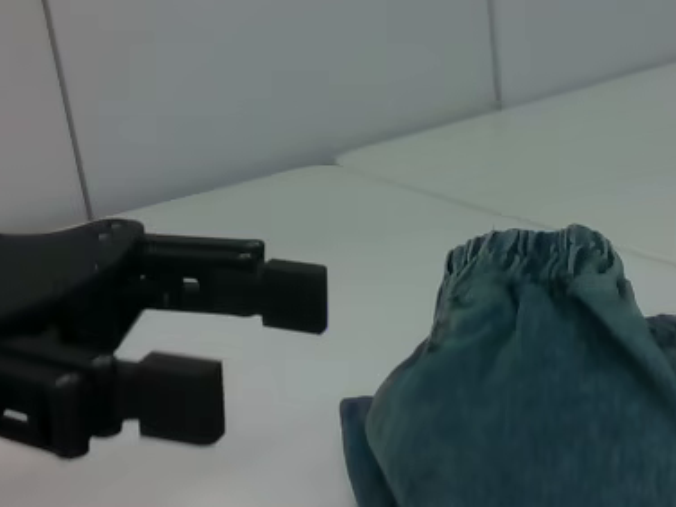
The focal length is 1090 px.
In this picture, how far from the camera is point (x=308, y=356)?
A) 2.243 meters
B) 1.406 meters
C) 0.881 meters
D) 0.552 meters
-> D)
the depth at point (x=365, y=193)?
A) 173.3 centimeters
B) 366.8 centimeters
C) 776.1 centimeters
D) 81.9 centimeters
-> D)
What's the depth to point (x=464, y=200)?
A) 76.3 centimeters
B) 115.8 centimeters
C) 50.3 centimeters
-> A)
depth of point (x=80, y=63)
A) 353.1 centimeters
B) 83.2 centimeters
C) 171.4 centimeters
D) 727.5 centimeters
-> B)
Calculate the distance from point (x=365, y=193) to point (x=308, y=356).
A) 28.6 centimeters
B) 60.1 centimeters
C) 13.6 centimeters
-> A)
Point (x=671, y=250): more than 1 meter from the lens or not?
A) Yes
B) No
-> B)
